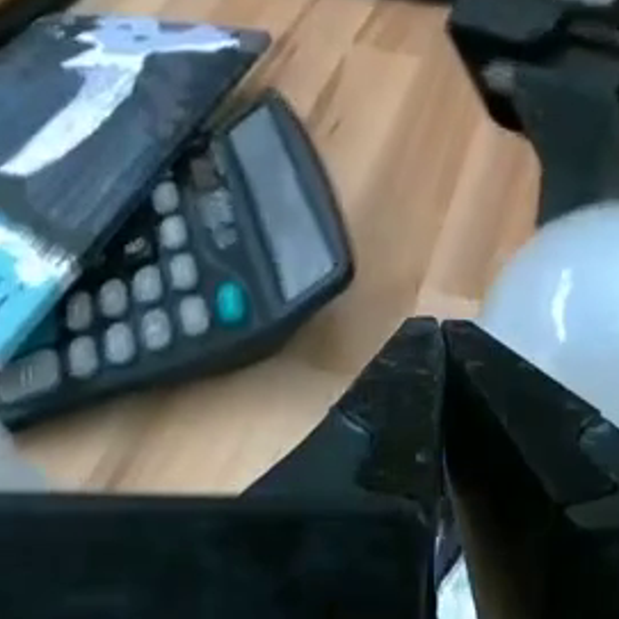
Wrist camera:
Measure the calculator for me, longest side. [inches] Number only.

5.4

What's the range from the camera to the calculator (inches)? Number only.

11.0

